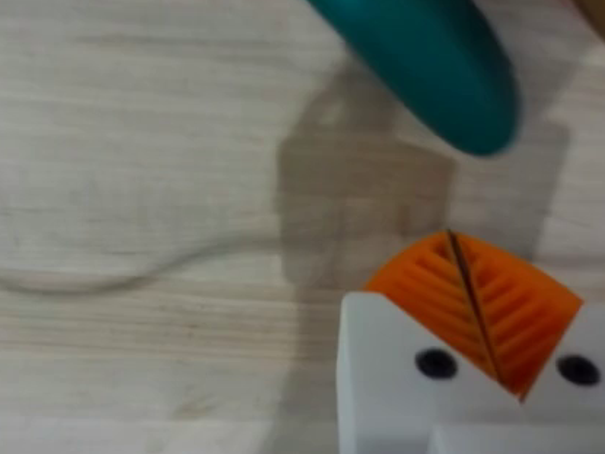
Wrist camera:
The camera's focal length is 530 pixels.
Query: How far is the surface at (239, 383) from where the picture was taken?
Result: 25.5 cm, roughly.
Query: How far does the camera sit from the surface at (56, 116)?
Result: The camera is 17.5 cm from the surface at (56, 116).
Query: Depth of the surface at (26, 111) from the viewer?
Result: It's 17.3 cm away.
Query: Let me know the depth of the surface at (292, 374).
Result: Maybe 25.4 cm.
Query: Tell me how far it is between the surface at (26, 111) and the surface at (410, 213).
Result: 13.8 cm
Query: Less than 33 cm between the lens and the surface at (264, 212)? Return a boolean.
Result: True
